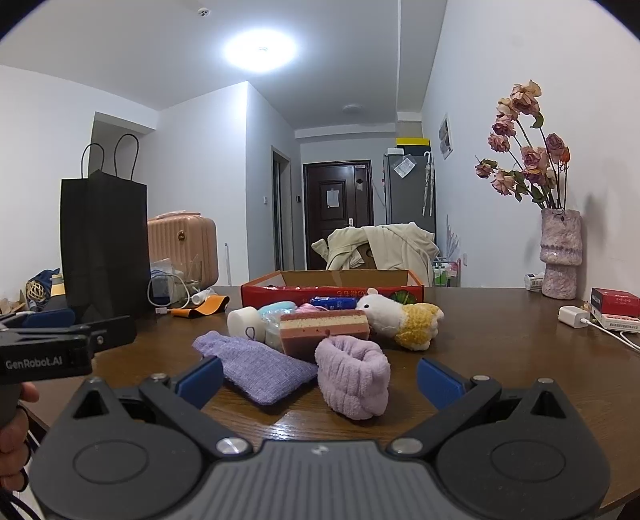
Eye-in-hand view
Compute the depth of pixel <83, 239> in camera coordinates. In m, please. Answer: 0.448
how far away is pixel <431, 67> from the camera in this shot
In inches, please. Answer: 84.3
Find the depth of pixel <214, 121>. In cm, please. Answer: 284.7
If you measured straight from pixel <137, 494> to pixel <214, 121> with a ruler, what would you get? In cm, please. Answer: 362.1
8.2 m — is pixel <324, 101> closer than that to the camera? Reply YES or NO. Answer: YES
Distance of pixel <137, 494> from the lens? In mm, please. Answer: 35
